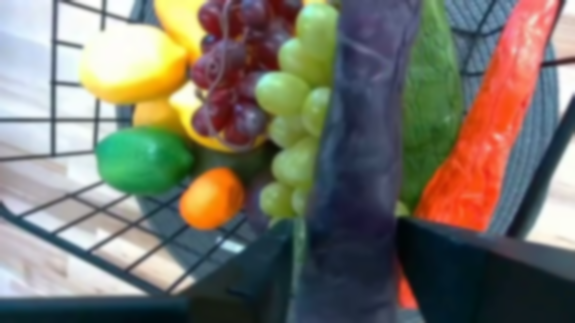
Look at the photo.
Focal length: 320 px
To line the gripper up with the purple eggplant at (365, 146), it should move 4 mm to the right and 31 mm up.
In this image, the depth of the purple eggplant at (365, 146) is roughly 92 mm.
